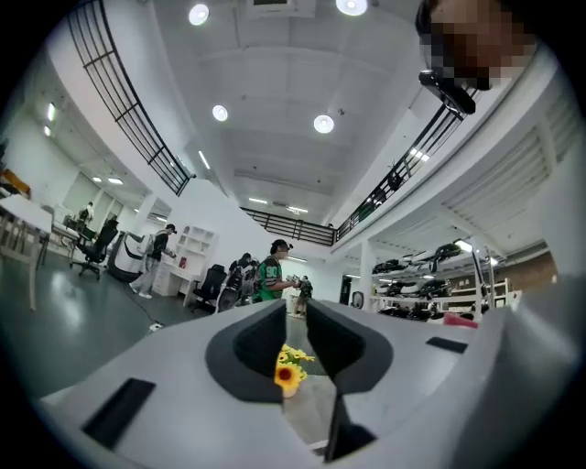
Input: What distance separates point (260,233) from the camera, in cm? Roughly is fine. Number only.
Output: 374
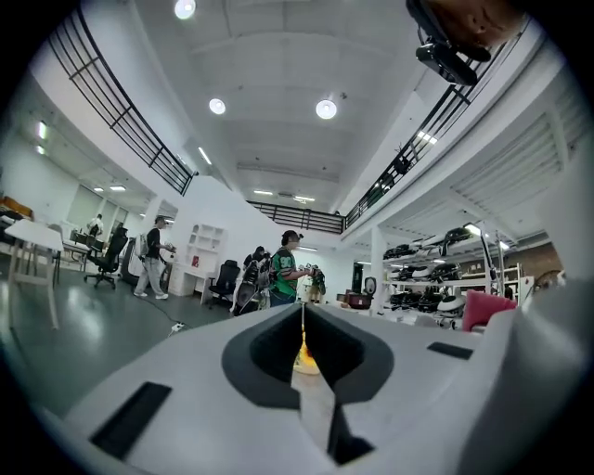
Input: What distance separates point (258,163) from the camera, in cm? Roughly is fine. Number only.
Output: 574
